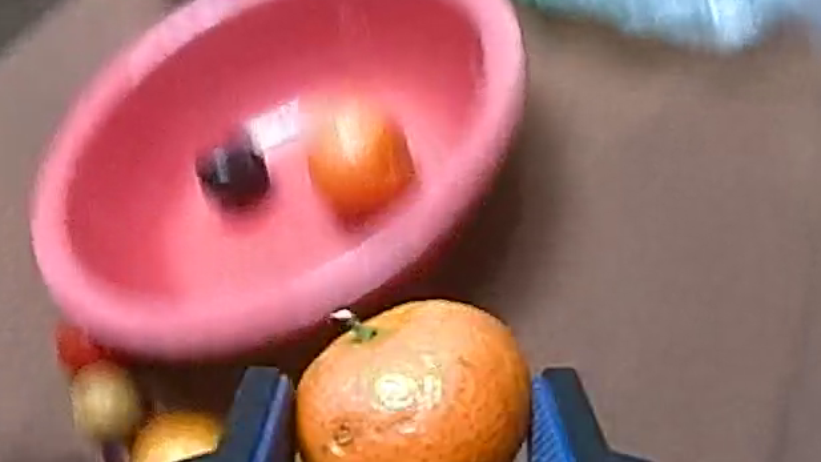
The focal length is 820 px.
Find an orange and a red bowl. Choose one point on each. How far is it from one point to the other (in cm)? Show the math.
Orange: at (415, 412), depth ~ 10.9 cm
Red bowl: at (407, 27), depth ~ 33.1 cm
Gap in the image plane ~ 9.6 cm
Depth gap = 33.1 - 10.9 = 22.2 cm
Total distance = sqrt(gap in the image plane**2 + depth gap**2) = sqrt(9.6**2 + 22.2**2) = 24.2 cm
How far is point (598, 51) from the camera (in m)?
0.336
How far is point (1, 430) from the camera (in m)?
0.296
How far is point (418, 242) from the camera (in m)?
0.224
